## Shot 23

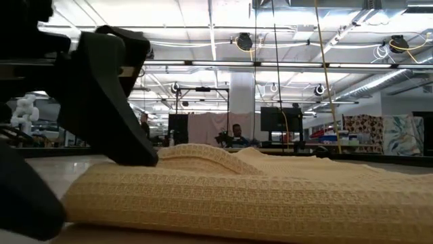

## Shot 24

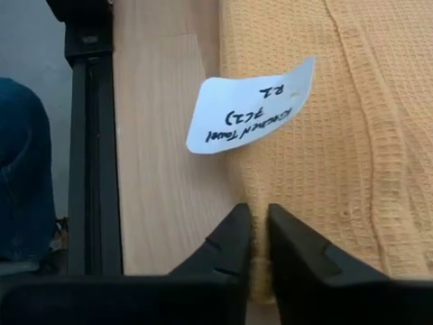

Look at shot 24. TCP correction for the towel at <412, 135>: 7 cm to the right, 2 cm up
